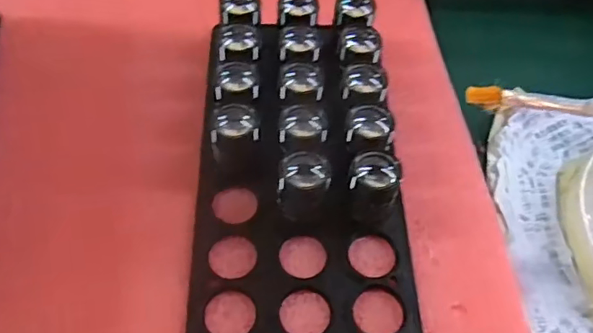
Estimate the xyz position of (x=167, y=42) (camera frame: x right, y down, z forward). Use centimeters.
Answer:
(-7.7, -7.4, 32.0)

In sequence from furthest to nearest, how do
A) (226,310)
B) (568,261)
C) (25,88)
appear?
(25,88), (568,261), (226,310)

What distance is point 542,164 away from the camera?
0.968 feet

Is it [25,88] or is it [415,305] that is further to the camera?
[25,88]

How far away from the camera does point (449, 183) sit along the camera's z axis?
0.909 ft

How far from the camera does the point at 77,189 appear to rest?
0.269 meters

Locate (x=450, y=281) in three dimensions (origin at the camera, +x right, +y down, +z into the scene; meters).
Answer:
(0.071, 0.053, 0.248)

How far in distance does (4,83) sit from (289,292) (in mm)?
191

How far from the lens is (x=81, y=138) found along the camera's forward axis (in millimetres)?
284

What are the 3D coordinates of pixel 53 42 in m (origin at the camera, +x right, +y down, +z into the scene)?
(-0.139, -0.071, 0.310)

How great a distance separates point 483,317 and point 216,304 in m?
0.117

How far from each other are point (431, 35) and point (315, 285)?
17.9cm

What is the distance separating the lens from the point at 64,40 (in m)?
0.312

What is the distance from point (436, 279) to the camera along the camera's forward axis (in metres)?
0.248

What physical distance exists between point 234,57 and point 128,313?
136 mm

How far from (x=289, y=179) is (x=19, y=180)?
13.4 cm

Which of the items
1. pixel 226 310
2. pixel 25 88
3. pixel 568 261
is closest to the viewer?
pixel 226 310

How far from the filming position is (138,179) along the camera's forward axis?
10.96 inches

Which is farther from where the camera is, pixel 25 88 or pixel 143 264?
pixel 25 88

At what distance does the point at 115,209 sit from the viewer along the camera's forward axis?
268 millimetres

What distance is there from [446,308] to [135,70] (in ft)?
0.688

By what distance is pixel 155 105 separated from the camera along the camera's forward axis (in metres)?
0.303
